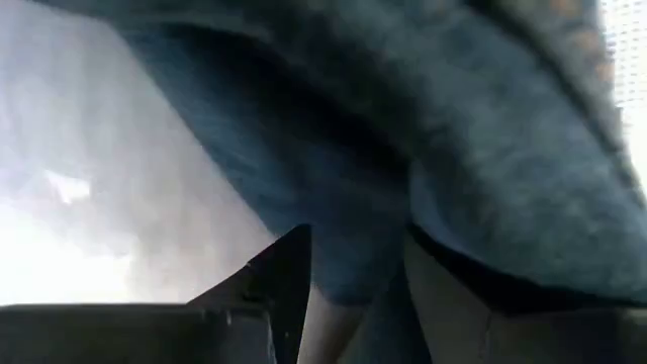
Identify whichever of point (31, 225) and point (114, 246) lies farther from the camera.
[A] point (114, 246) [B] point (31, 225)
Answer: [A] point (114, 246)
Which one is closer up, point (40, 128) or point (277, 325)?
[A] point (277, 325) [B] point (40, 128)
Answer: [A] point (277, 325)
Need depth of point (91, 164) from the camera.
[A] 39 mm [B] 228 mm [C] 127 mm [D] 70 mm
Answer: [C] 127 mm
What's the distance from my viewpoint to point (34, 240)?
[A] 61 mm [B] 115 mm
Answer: [B] 115 mm
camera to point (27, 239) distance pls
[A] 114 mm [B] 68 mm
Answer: [A] 114 mm
